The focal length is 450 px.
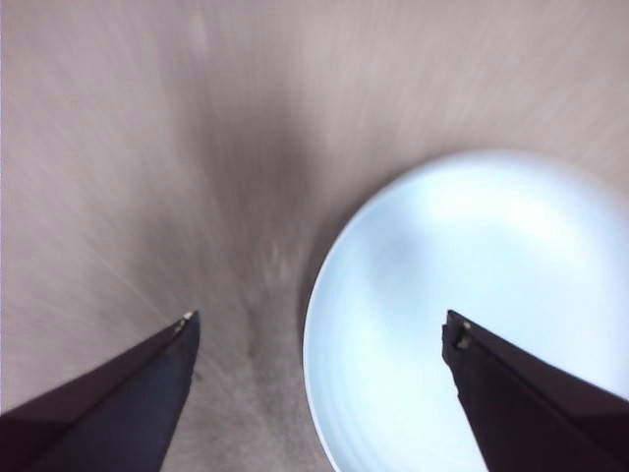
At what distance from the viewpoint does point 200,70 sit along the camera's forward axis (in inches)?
11.34

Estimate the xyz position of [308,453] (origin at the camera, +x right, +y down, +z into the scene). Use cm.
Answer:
(-0.7, 11.4, 23.5)

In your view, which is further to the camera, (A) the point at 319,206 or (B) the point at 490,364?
(A) the point at 319,206

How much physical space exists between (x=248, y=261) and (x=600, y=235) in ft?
0.665

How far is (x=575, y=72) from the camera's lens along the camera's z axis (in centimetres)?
30.9

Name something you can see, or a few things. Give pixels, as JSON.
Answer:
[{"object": "plate", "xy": [472, 315]}]

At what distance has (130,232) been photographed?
257 mm

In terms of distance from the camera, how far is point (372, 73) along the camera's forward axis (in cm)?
29.7

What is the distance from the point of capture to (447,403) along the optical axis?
24.2cm

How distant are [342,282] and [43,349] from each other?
0.163 metres

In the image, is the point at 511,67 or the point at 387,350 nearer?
the point at 387,350

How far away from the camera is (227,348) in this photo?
245 mm

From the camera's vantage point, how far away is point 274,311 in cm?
25.2

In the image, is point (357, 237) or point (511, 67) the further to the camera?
point (511, 67)

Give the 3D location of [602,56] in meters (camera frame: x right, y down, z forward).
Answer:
(0.197, -0.127, 0.314)

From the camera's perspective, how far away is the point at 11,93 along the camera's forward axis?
10.80 inches

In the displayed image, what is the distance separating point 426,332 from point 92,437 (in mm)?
198

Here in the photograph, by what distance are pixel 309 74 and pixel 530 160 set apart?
0.154 m
